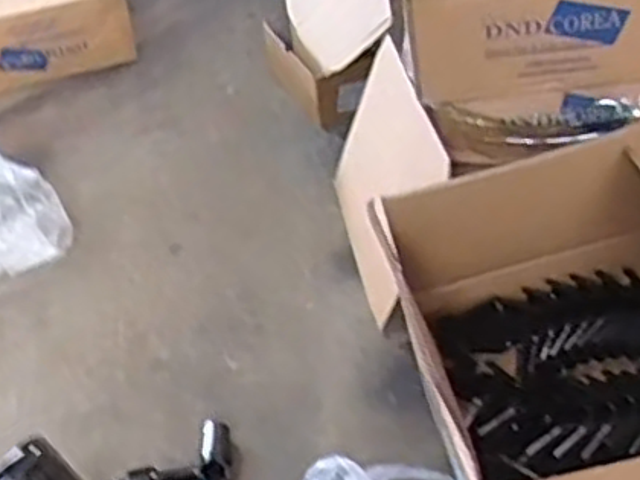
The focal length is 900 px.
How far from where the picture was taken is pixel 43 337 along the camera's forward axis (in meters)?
1.163

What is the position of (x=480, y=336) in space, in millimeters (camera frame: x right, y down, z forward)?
(175, 104, 975)

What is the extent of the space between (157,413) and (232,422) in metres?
0.093

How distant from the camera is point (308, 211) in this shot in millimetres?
1355

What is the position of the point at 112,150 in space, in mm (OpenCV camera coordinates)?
(-342, -149, 1492)

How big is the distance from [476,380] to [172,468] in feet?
1.153

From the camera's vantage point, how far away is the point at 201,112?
61.46 inches

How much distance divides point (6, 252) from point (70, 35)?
0.511 metres

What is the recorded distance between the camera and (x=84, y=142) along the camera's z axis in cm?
150.5

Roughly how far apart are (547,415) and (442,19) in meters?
0.430

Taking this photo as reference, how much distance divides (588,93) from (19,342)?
0.758 m

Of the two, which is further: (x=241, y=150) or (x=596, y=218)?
(x=241, y=150)

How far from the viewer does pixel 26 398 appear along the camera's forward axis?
1.099 m

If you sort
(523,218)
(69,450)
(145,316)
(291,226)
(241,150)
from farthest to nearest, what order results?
1. (241,150)
2. (291,226)
3. (145,316)
4. (69,450)
5. (523,218)

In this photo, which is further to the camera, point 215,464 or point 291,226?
point 291,226

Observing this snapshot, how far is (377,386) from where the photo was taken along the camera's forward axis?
1076 millimetres

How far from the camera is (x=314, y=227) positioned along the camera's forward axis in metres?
1.320

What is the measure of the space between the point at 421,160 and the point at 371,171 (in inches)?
6.91

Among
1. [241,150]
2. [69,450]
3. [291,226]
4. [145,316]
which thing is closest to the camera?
[69,450]

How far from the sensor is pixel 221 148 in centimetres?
148.5

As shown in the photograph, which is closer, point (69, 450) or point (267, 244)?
point (69, 450)

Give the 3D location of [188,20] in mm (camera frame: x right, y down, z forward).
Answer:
(-268, -446, 1809)

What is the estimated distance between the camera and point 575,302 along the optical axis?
94.4 centimetres
